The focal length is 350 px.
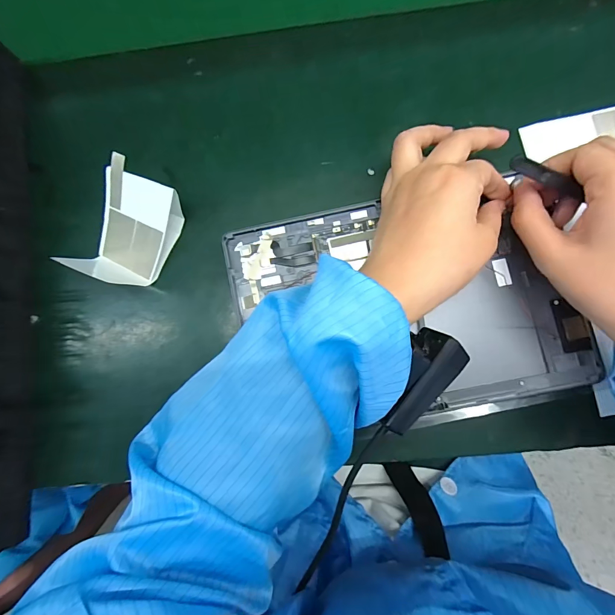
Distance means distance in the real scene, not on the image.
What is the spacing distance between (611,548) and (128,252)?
125.5 centimetres

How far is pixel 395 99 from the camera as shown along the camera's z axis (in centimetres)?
31.1

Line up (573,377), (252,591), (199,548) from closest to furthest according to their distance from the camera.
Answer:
(199,548) → (252,591) → (573,377)

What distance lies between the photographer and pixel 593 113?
0.300 m

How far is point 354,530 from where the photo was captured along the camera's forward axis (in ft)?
1.118

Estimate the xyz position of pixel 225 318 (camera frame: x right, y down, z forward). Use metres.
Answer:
(-0.073, 0.010, 0.312)

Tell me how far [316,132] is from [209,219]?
0.124m

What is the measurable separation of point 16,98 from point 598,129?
19.69 inches

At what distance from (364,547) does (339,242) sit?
0.284 m

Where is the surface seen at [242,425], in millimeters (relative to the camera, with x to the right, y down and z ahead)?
(-38, 69, 208)

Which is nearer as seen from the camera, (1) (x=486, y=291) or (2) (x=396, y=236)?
(2) (x=396, y=236)

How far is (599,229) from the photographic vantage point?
203mm

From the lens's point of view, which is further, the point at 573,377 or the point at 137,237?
the point at 137,237

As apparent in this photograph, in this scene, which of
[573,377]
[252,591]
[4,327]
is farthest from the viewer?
[4,327]

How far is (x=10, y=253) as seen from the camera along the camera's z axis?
30.4 cm

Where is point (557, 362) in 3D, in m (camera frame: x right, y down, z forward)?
(0.185, 0.040, 0.262)

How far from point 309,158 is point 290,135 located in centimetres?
2.8

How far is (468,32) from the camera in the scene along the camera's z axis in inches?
12.20

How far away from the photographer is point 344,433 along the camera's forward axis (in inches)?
8.53

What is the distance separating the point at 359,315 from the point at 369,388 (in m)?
0.043

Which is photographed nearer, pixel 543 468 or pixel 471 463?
pixel 471 463

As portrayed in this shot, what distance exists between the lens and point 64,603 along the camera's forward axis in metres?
0.165

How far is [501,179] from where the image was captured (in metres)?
0.256
